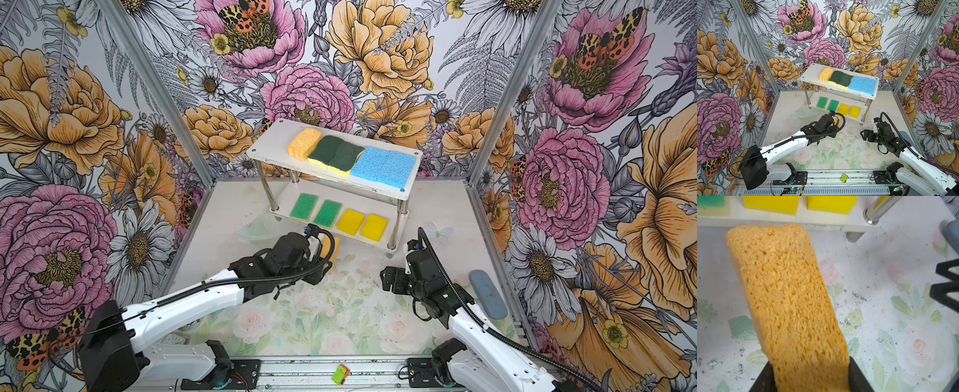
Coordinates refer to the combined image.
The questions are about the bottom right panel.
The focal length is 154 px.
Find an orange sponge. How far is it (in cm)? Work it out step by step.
Location: (787, 302)
Edges: (755, 327), (830, 301)
Span in the image = √((830 - 755)² + (327 - 301)²) = 79 px
True span ≈ 4.6 cm
Distance from the camera = focal length × true span / span in the image = 154 × 4.6 / 79 = 9.0 cm
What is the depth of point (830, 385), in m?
0.077
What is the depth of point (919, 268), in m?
0.354
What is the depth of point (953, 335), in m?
0.326
